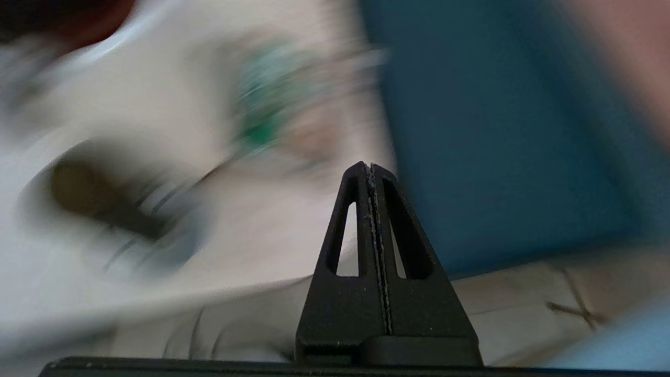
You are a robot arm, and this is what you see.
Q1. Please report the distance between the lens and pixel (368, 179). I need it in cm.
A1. approx. 11.9 cm

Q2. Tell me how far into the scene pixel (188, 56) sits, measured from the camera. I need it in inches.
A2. approx. 21.7 in

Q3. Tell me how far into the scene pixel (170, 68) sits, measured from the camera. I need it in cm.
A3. approx. 54.3 cm

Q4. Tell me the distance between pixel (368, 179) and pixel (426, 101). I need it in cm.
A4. approx. 83.4 cm

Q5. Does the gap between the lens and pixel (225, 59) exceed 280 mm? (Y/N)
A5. Y

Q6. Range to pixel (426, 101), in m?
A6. approx. 0.885 m

